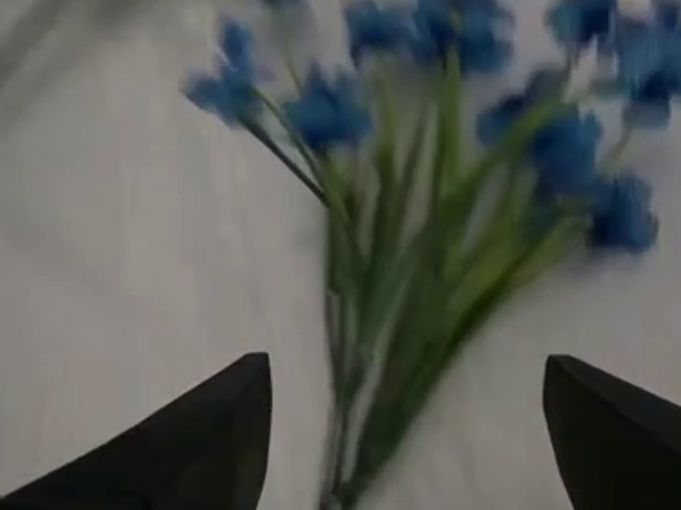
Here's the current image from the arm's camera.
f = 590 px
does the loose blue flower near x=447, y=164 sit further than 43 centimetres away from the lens nope
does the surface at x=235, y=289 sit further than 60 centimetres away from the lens nope
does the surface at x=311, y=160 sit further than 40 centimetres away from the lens nope
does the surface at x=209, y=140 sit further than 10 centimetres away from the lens yep
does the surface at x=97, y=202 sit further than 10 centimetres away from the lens yep
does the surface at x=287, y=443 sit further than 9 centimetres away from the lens yep
